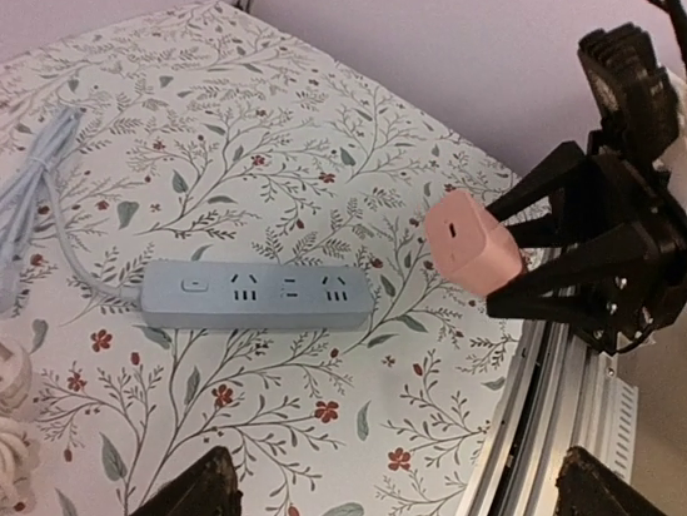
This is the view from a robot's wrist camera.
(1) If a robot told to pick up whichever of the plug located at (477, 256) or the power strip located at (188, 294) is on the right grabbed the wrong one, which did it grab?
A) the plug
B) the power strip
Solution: B
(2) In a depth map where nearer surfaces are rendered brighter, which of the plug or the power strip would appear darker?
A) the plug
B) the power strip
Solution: B
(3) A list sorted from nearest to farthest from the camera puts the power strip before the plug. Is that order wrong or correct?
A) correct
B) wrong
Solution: B
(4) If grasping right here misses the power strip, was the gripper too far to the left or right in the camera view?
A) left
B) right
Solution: B
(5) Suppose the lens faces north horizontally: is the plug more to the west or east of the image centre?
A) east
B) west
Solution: A
